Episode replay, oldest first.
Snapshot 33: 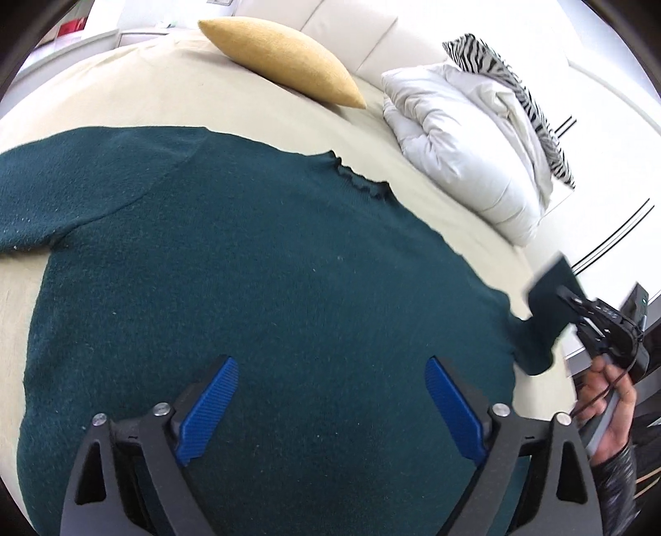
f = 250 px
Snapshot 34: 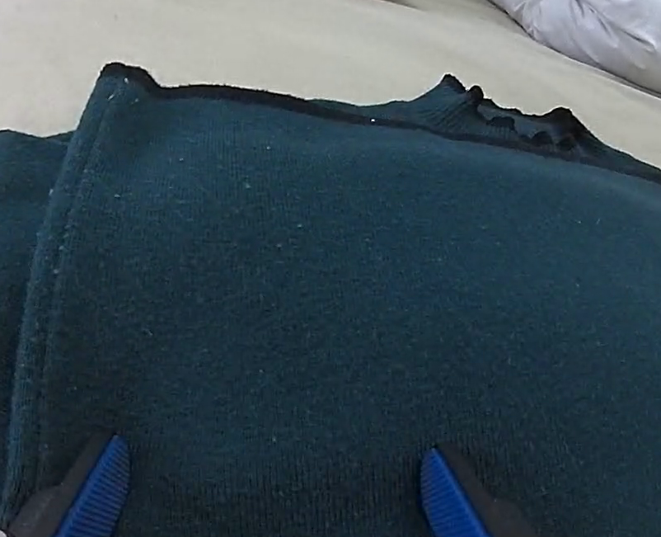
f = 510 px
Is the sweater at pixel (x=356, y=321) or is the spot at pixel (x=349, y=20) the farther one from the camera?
the spot at pixel (x=349, y=20)
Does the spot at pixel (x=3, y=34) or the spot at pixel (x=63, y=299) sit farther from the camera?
the spot at pixel (x=3, y=34)
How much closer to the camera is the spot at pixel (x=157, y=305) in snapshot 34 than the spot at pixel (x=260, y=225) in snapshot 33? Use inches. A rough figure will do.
2 inches
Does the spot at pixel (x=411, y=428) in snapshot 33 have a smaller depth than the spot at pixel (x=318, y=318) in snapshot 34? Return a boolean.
false
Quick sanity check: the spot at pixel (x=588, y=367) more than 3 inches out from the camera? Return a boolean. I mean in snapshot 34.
true
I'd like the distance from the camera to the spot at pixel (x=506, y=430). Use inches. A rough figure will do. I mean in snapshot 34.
4 inches
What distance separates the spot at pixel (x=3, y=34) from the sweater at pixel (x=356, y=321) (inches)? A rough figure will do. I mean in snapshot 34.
13 inches
